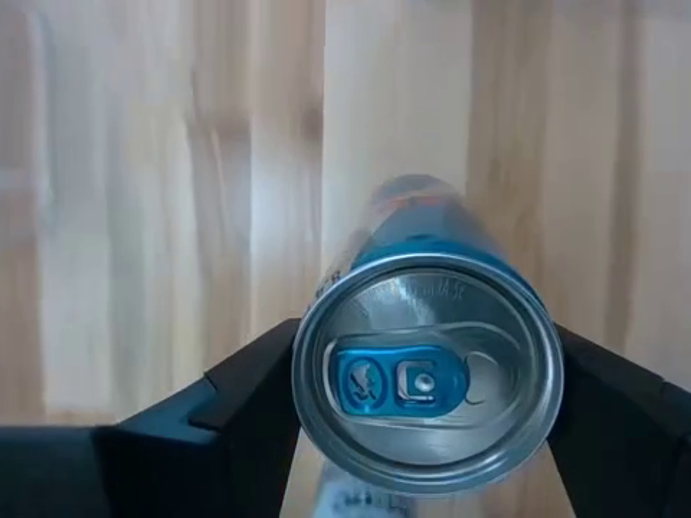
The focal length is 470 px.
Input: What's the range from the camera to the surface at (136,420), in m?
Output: 0.064
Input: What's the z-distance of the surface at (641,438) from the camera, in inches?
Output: 2.5
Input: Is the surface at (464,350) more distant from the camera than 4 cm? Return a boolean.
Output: true
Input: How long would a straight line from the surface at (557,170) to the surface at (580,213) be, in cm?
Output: 3.0
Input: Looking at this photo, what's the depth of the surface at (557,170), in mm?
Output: 276
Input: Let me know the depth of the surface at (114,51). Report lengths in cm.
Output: 28.7
